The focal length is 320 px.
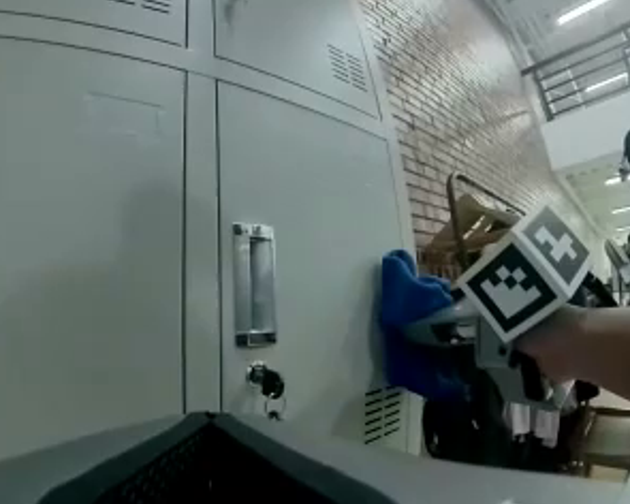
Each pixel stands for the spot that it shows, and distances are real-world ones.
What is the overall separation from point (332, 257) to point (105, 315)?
0.745 ft

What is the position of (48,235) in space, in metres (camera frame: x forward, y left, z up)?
(0.168, 0.177, 0.013)

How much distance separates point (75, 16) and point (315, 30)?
1.030 feet

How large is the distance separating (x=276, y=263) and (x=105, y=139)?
182mm

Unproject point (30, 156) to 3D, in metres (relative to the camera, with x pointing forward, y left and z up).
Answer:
(0.165, 0.195, 0.072)

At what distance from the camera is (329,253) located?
1.125 ft

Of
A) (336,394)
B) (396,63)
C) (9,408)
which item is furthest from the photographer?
(396,63)

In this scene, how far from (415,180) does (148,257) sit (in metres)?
1.66

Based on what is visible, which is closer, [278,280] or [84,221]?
[84,221]

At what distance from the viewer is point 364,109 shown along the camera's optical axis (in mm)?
443

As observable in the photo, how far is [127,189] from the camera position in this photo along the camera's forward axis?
21.2 centimetres

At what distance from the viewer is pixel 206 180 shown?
259 millimetres

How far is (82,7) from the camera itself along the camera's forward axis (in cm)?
20.2

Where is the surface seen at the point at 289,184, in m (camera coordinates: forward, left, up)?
(0.321, 0.024, 0.067)

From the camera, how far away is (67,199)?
18.0 centimetres

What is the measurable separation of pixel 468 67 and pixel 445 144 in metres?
1.45

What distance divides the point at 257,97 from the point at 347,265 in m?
0.20

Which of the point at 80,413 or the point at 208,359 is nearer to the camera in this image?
the point at 80,413

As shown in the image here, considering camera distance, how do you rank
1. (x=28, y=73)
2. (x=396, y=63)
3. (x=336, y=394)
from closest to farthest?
(x=28, y=73) < (x=336, y=394) < (x=396, y=63)

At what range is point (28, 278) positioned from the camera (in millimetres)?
155

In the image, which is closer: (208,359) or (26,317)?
(26,317)

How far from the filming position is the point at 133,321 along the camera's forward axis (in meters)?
0.20

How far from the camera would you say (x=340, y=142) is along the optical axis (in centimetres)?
39.0
